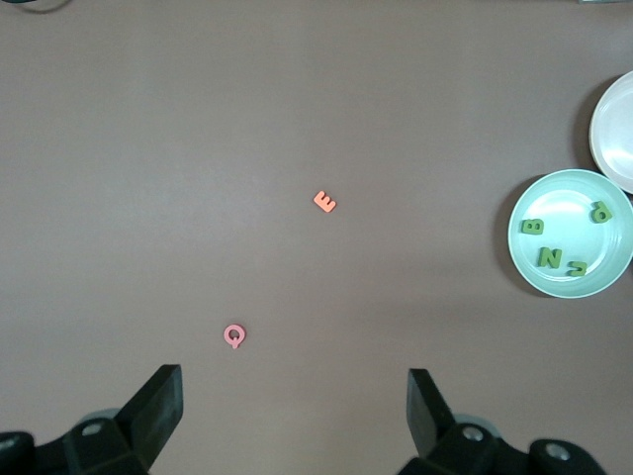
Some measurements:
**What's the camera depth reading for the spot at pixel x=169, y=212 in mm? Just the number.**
612

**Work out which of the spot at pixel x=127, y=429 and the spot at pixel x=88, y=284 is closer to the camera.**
spot at pixel x=127, y=429

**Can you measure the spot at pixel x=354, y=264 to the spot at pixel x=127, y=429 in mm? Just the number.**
514

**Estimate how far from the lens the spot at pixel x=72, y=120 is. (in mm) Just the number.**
607

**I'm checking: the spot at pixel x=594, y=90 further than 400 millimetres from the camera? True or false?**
true

